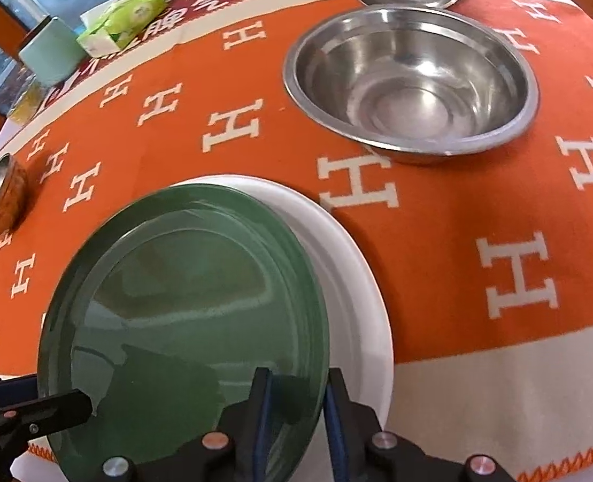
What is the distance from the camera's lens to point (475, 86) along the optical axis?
0.601ft

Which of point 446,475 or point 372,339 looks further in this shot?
point 372,339

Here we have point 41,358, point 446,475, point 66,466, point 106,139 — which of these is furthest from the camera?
point 106,139

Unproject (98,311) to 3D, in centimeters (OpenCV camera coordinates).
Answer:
(-11.6, 3.7, 16.2)

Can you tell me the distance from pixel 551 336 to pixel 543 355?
0.038ft

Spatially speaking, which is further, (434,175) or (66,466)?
(434,175)

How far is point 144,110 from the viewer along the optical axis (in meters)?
0.292

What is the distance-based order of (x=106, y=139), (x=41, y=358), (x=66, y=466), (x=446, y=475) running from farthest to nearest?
(x=106, y=139)
(x=41, y=358)
(x=66, y=466)
(x=446, y=475)

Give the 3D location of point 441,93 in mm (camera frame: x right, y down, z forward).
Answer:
(102, -109, 202)

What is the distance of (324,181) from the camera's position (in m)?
0.198

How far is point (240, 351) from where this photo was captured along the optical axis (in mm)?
131

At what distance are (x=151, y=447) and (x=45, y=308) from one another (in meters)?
0.197

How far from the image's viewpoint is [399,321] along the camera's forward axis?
15.5 centimetres

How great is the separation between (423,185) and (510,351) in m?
0.104

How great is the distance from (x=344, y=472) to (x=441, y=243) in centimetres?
13.5

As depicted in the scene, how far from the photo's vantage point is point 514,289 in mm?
144

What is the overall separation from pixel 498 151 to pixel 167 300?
0.215m

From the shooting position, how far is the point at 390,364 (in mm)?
130

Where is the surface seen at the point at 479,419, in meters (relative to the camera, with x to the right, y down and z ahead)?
(0.091, 0.084, 0.124)

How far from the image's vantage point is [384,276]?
0.166 metres

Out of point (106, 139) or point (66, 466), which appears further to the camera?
point (106, 139)

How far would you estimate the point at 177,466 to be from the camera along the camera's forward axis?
0.184ft

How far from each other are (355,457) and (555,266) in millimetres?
159
